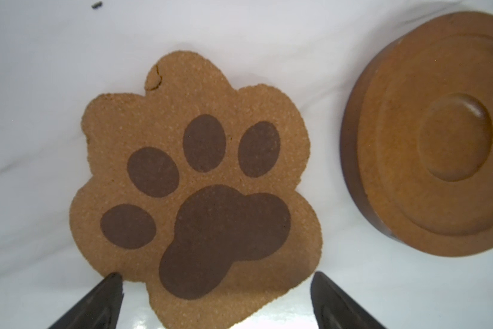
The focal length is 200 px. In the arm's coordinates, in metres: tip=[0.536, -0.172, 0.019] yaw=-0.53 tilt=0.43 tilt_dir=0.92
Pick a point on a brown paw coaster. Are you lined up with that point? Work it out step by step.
Brown paw coaster: at (197, 194)
Spot straight below the gripper: (214, 281)
Gap right in the image ~ -0.008 m
Gap up in the image ~ 0.040 m
Image right, in the arm's axes = (cos(yaw), sin(yaw)) = (cos(-0.53), sin(-0.53)) = (0.863, -0.506)
Image up, in the arm's axes = (-sin(yaw), cos(yaw)) = (0.506, 0.863)
Move = gap right * image right + gap up * image up = -0.008 * (0.863, -0.506) + 0.040 * (0.506, 0.863) = (0.013, 0.039) m
New position = tip + move = (0.536, -0.172) + (0.013, 0.039) = (0.549, -0.133) m
Distance to move = sqrt(0.013**2 + 0.039**2) = 0.041 m
Lined up (within 0.02 m)? 0.041 >= 0.02, so no
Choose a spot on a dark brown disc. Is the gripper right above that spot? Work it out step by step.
Dark brown disc: at (429, 135)
Spot straight below the gripper: (214, 281)
Gap right in the image ~ 0.106 m
Gap up in the image ~ 0.067 m
Image right, in the arm's axes = (cos(yaw), sin(yaw)) = (cos(-0.53), sin(-0.53)) = (0.863, -0.506)
Image up, in the arm's axes = (-sin(yaw), cos(yaw)) = (0.506, 0.863)
Move = gap right * image right + gap up * image up = 0.106 * (0.863, -0.506) + 0.067 * (0.506, 0.863) = (0.125, 0.004) m
New position = tip + move = (0.536, -0.172) + (0.125, 0.004) = (0.661, -0.168) m
Distance to move = sqrt(0.125**2 + 0.004**2) = 0.125 m
Lined up (within 0.02 m)? 0.125 >= 0.02, so no
